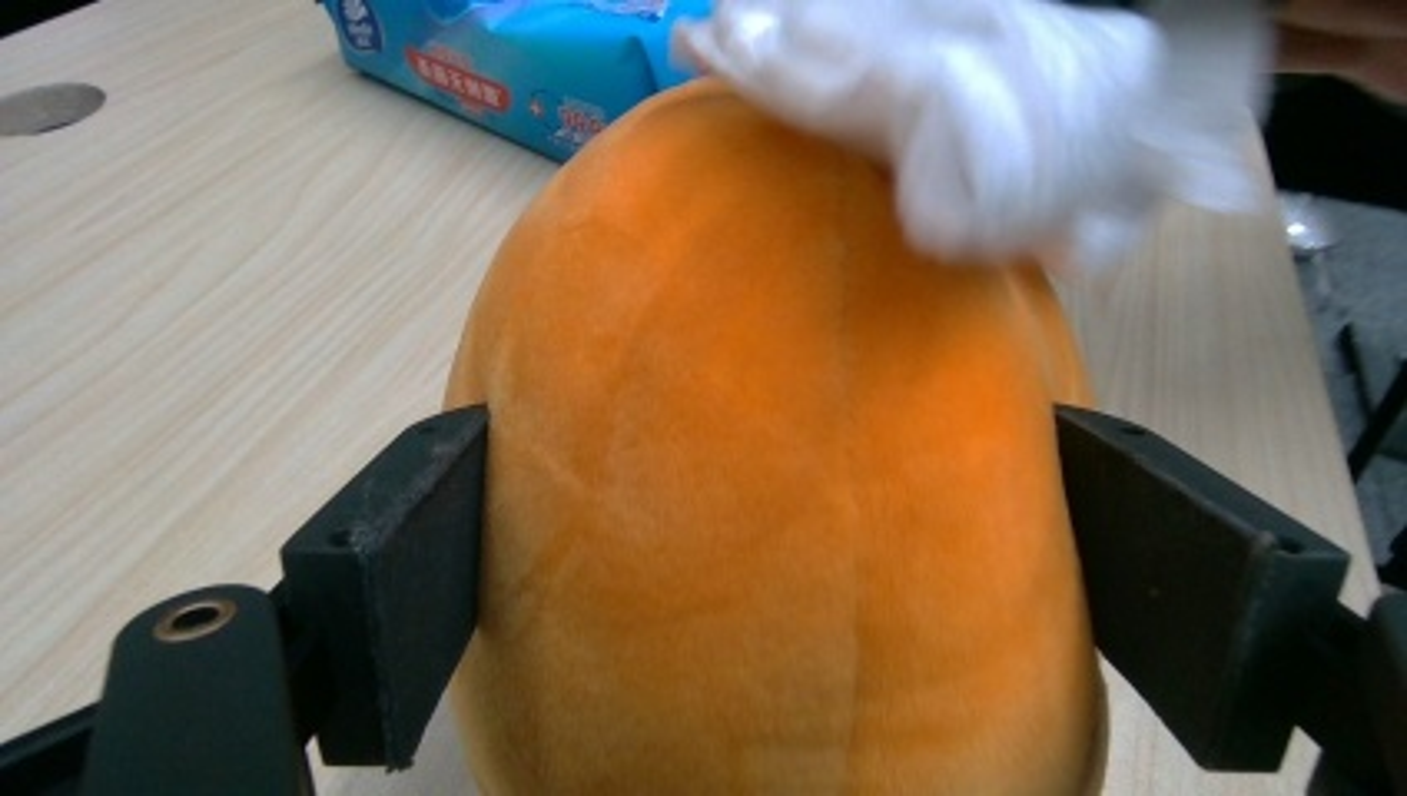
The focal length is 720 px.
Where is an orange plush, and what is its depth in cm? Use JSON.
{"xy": [784, 621], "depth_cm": 6.9}
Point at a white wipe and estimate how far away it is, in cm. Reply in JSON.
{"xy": [1053, 114], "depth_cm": 7.7}
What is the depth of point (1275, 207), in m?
0.290
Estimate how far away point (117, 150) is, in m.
0.300
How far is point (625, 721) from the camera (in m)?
0.071
